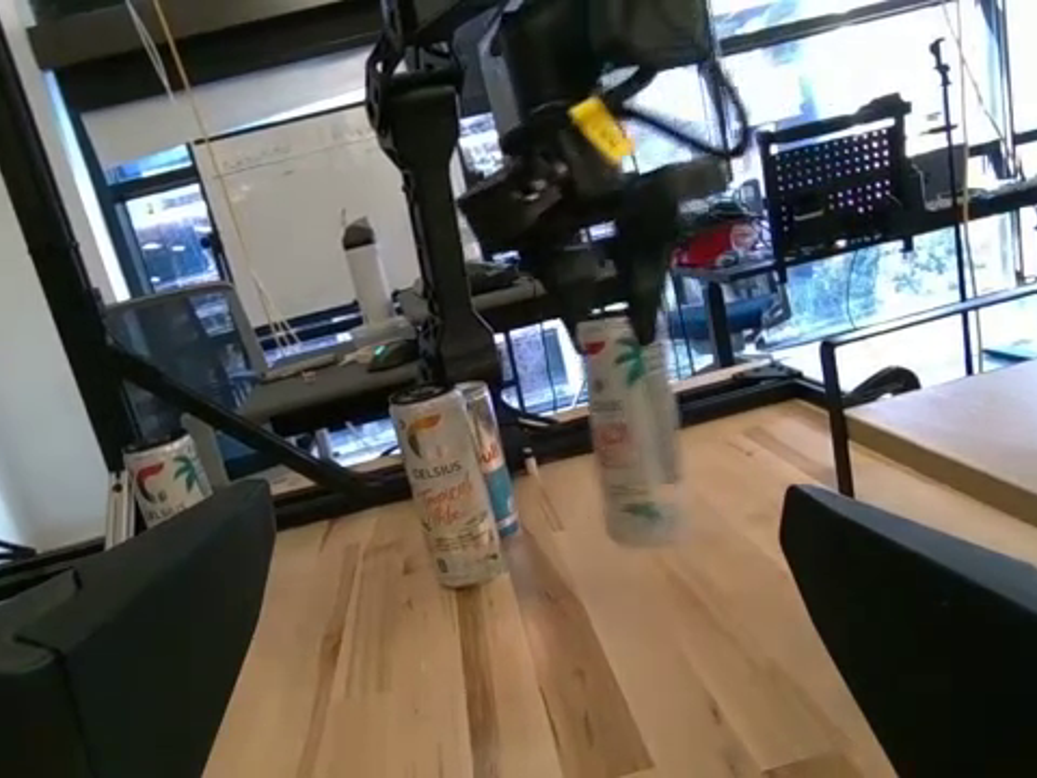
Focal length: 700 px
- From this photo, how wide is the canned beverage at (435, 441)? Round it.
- 6 centimetres.
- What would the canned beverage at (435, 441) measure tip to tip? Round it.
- 16 centimetres.
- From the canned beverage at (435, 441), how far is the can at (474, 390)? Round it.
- 7 centimetres.
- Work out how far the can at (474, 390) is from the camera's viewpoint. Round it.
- 57 centimetres.
